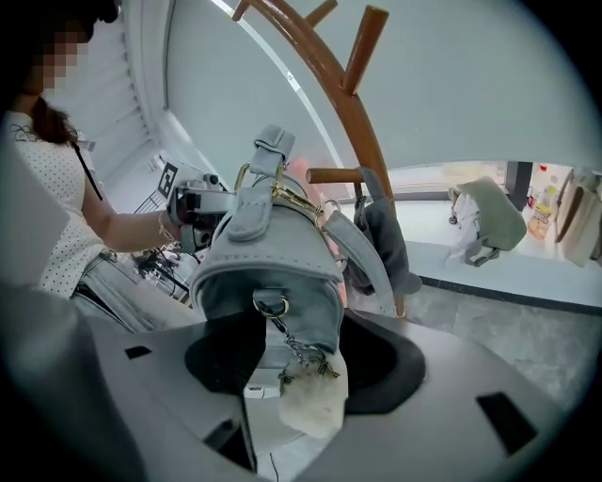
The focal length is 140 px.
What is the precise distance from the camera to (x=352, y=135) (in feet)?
0.475

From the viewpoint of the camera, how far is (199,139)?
4.139 feet

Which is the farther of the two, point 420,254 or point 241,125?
point 241,125

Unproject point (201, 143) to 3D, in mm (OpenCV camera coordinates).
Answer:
(-1205, -1157, 1304)

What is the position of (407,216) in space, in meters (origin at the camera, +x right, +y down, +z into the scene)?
(0.529, -0.114, 0.614)

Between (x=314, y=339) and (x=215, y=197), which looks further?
(x=215, y=197)

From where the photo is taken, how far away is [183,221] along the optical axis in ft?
0.623

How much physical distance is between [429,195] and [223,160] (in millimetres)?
1822

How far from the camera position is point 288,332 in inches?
3.47

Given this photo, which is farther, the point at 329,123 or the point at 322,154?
the point at 322,154

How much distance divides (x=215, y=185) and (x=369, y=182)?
25.4 centimetres

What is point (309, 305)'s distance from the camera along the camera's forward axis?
0.085 m

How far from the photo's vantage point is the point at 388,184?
0.580 feet

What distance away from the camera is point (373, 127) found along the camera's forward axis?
44.5 cm

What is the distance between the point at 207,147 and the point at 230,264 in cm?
195.7

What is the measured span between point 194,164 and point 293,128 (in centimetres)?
199.7

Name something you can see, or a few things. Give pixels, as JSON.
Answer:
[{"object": "dark grey garment", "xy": [386, 236]}, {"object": "rack", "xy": [344, 104]}, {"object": "fluffy white charm", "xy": [307, 400]}]

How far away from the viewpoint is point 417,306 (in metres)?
0.613
